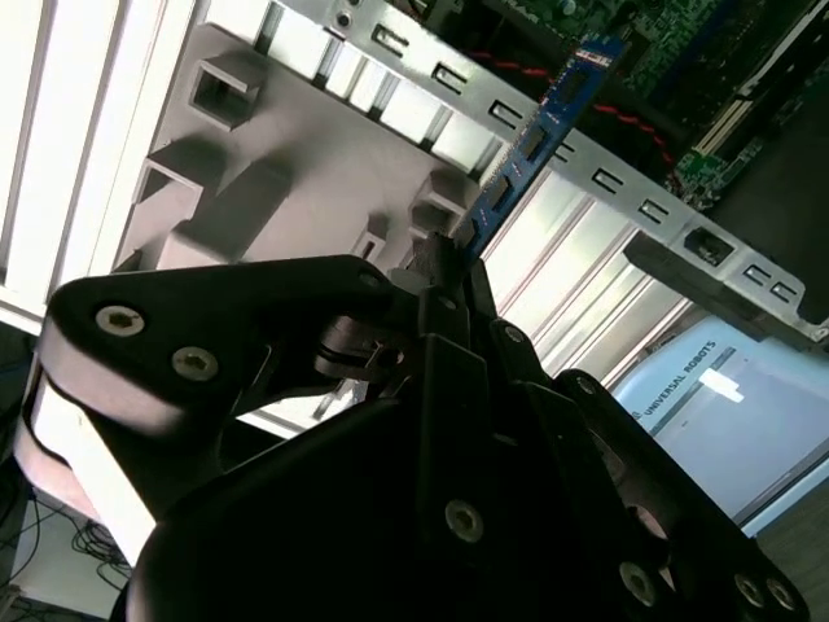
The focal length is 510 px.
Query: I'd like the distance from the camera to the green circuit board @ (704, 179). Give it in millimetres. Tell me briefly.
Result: The distance between the lens and the green circuit board @ (704, 179) is 337 mm.
